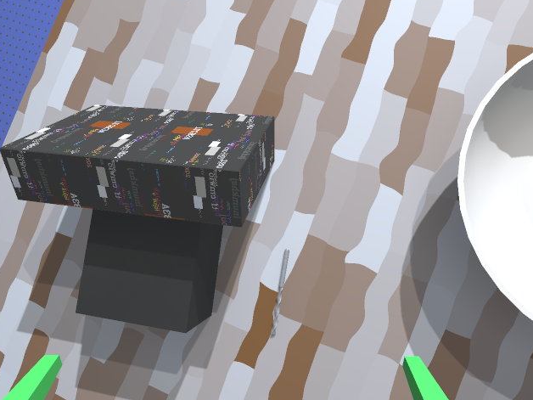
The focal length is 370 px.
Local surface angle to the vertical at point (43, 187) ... 55 deg
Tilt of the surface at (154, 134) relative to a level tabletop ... 55 deg
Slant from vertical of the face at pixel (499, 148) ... 52 deg
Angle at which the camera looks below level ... 78 deg
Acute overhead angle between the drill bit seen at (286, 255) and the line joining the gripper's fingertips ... 81 deg
